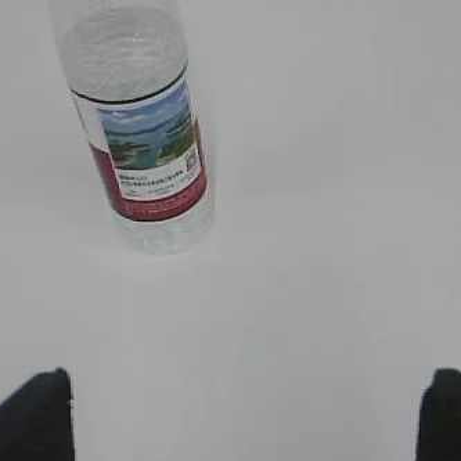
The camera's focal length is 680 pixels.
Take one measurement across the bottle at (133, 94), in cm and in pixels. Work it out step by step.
Actual size ≈ 5.6 cm
Edges: (77, 106), (186, 83)
Size in pixels = √((186 - 77)² + (106 - 83)²) = 111 px
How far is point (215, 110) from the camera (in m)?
0.50
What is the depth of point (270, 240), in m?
0.42
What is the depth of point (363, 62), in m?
0.52
